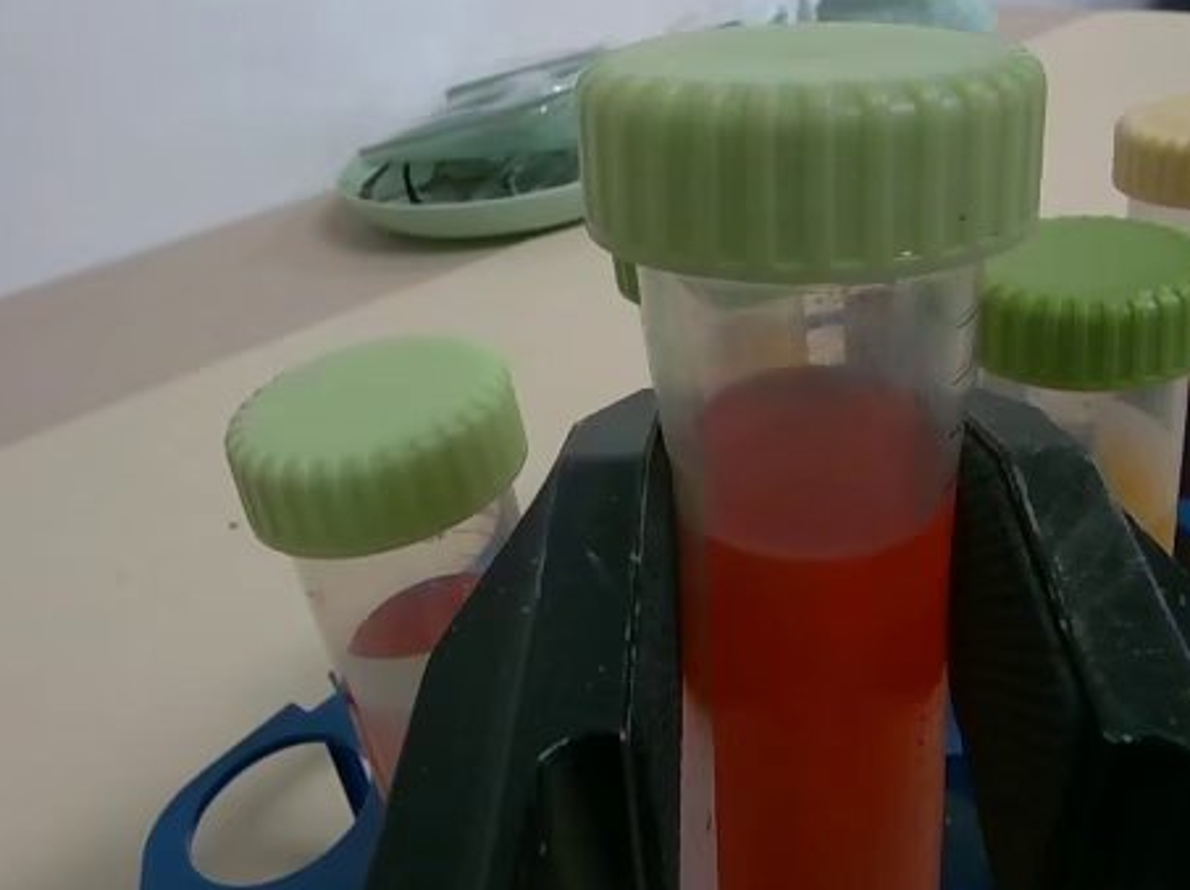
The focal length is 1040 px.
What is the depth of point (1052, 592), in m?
0.065
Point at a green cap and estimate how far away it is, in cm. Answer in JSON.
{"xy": [369, 450], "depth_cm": 11.7}
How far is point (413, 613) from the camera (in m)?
0.127
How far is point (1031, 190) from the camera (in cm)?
6.7
